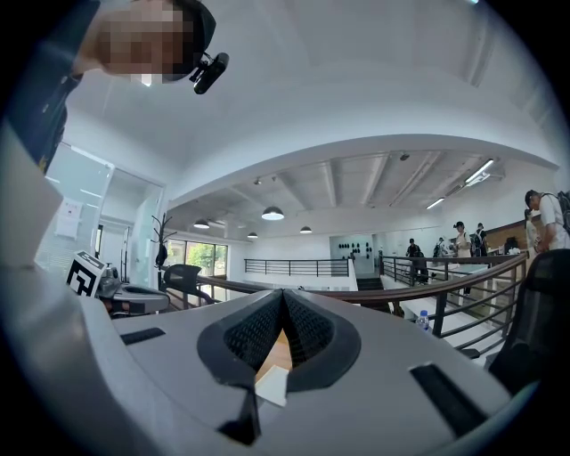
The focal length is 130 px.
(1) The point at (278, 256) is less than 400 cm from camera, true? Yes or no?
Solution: No.
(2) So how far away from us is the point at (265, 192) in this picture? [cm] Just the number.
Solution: 502
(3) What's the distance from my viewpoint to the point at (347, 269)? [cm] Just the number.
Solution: 561
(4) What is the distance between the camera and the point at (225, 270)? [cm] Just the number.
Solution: 699
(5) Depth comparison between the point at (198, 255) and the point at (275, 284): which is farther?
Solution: point at (275, 284)
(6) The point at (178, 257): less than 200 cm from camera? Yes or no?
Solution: No.
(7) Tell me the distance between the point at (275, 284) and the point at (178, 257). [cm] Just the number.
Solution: 503
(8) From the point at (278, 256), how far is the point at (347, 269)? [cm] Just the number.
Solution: 357
